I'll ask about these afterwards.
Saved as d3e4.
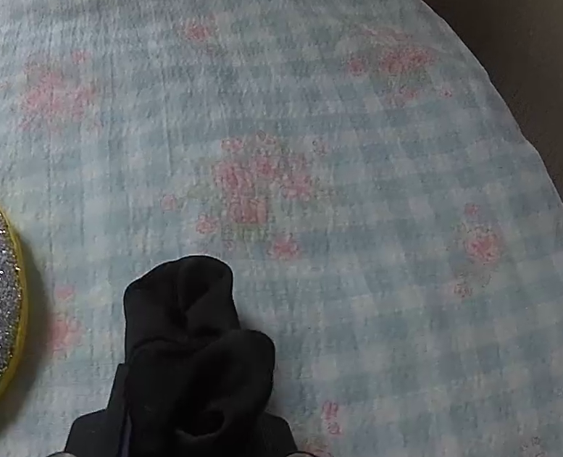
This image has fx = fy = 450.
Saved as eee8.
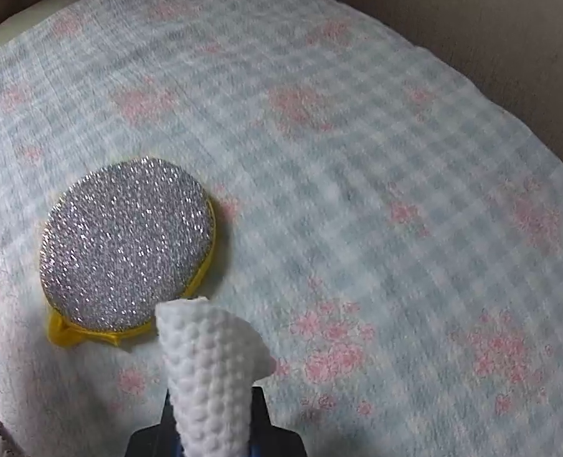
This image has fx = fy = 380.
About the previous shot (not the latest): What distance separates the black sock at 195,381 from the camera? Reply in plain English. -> Roughly 9.4 cm.
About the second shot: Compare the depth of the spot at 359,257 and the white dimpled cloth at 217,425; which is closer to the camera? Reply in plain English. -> It's the white dimpled cloth at 217,425.
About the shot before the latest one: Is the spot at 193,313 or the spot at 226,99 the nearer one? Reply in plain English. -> Going with the spot at 193,313.
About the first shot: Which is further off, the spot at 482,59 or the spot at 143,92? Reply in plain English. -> The spot at 482,59 is deeper.
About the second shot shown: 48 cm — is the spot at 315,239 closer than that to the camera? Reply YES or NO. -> YES
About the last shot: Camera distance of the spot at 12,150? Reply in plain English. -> The depth is 26.0 cm.
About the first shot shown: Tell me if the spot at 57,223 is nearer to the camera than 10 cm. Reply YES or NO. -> NO
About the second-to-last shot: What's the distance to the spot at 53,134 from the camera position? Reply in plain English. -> 18.1 cm, roughly.
